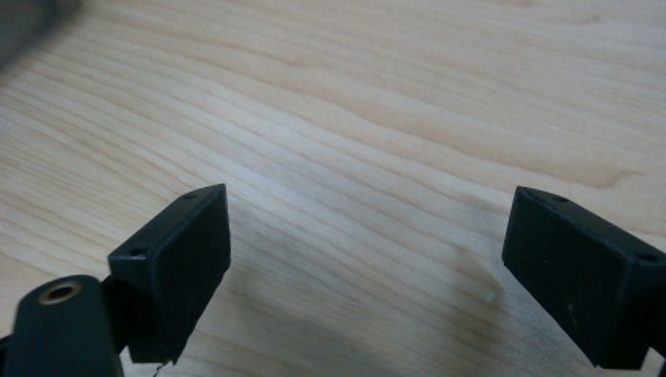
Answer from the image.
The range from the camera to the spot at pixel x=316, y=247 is 11.0 cm.
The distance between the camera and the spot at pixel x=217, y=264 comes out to 8.6 cm.
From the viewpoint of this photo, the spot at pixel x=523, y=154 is 12.9 cm away.
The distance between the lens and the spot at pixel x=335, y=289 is 10.3 cm.
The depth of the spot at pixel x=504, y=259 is 10.6 cm.
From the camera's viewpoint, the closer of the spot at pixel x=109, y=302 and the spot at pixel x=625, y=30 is the spot at pixel x=109, y=302.
